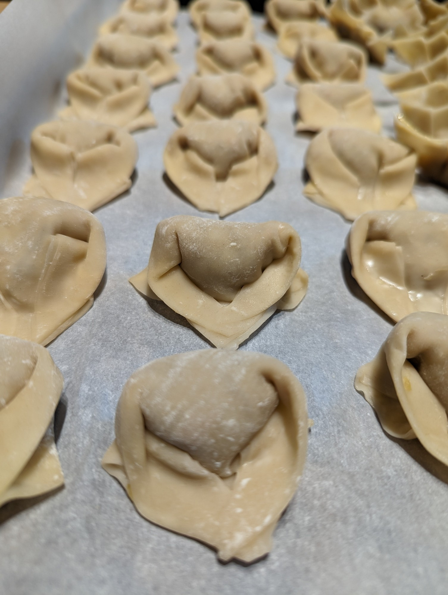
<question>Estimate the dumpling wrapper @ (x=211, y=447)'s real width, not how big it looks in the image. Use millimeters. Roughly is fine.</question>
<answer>50</answer>
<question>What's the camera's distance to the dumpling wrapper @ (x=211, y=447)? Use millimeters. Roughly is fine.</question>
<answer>138</answer>
